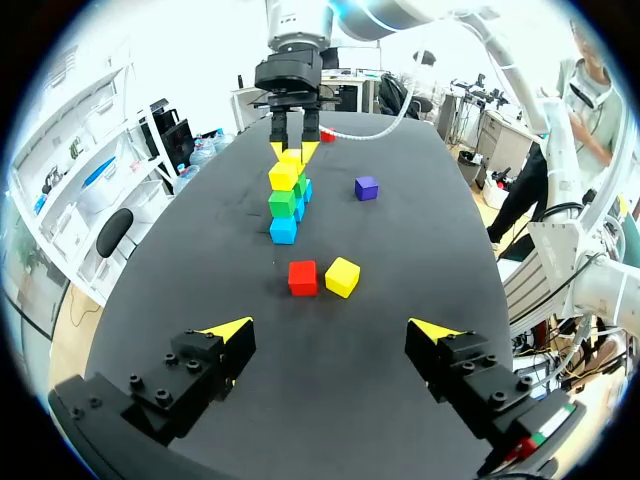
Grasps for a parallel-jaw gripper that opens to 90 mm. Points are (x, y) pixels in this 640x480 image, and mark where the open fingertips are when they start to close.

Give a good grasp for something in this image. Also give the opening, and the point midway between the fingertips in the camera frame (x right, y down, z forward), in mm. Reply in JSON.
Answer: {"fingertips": [[264, 201], [311, 172]], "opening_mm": 90, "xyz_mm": [-60, -86, 296]}

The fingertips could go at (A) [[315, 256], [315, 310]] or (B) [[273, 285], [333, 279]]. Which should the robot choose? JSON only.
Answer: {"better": "A", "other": "blocked"}

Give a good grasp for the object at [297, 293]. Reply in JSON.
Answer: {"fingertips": [[284, 298], [321, 264]]}

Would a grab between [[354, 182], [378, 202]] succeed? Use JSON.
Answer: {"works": true}

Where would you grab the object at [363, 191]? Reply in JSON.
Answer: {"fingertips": [[351, 195], [378, 189]]}

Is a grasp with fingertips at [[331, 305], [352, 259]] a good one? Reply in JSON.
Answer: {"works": true}

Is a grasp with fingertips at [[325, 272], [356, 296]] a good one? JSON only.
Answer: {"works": true}

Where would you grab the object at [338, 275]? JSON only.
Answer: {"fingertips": [[324, 272], [361, 291]]}

